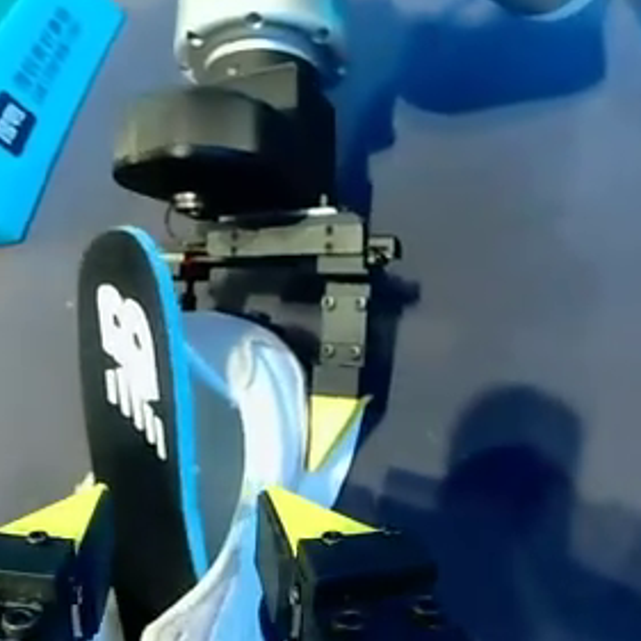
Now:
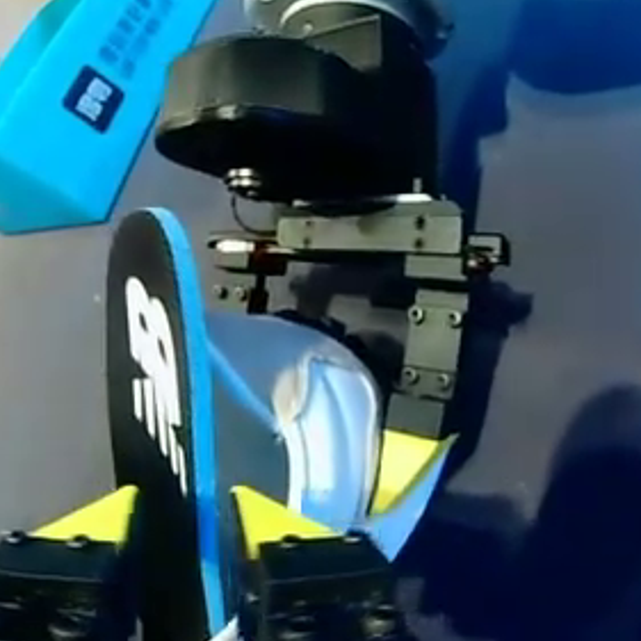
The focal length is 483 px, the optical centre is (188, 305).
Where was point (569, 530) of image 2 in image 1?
[476, 467]
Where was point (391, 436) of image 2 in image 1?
[317, 400]
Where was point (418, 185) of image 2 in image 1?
[324, 200]
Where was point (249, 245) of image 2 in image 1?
[180, 256]
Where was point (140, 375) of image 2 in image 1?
[113, 366]
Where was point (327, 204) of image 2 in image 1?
[248, 218]
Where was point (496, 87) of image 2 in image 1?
[384, 109]
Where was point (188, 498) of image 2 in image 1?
[168, 462]
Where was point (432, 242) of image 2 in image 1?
[339, 245]
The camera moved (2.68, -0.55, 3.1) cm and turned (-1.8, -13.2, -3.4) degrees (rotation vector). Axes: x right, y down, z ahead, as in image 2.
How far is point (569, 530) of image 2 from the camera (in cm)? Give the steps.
In image 1: (476, 467)
Lens distortion: too large to triangulate
Estimated depth ≈ 12.7 cm
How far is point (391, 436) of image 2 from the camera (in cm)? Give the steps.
In image 1: (317, 400)
Lens distortion: too large to triangulate
Estimated depth ≈ 14.4 cm
